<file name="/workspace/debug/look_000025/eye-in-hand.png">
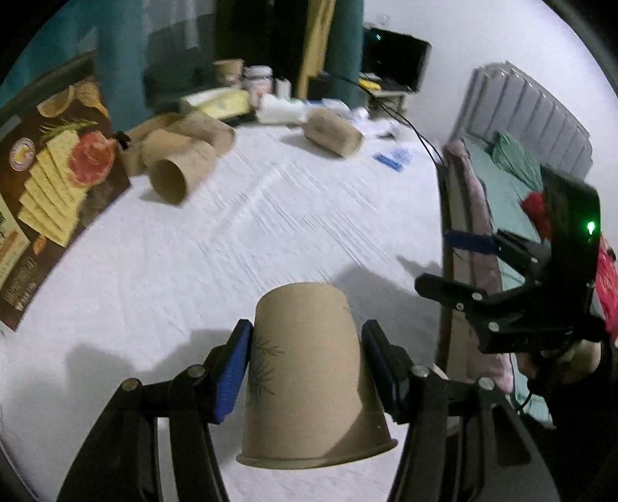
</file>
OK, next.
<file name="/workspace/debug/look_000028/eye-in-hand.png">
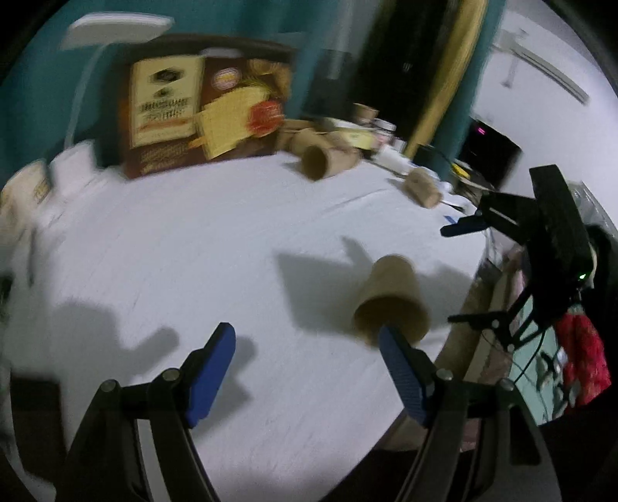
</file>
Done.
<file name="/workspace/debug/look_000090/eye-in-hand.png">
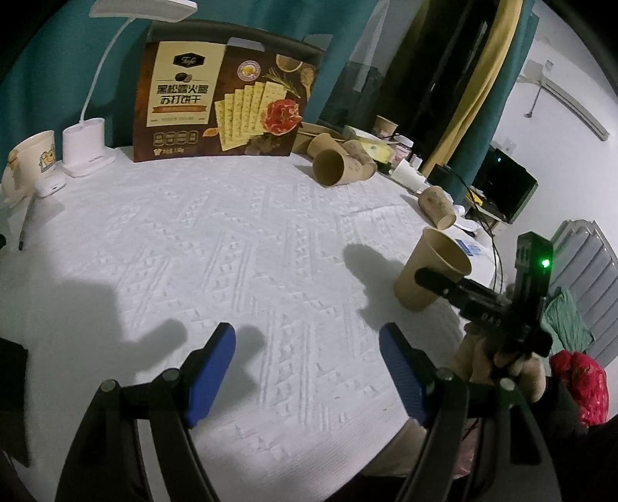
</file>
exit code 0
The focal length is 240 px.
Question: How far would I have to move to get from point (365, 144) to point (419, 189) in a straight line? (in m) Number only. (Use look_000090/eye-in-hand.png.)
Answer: 0.196

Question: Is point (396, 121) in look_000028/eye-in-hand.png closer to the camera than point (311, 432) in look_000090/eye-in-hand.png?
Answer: No

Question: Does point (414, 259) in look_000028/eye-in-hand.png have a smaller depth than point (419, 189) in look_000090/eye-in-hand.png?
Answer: Yes

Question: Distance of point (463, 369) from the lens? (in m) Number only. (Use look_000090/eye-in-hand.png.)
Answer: 0.225

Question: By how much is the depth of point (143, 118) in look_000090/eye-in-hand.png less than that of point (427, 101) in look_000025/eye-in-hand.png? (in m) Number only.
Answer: 1.173

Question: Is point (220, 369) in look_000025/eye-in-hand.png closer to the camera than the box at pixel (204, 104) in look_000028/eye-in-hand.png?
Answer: Yes

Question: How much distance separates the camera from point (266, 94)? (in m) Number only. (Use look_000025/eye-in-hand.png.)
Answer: 0.400

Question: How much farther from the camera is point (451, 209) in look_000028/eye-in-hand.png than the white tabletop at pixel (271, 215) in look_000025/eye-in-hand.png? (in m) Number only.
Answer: 0.277

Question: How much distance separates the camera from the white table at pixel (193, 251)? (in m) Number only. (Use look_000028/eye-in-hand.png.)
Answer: 0.255

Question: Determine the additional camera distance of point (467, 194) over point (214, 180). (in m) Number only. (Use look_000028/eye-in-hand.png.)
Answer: 0.922

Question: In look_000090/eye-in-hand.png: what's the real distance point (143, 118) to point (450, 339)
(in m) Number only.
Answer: 0.566

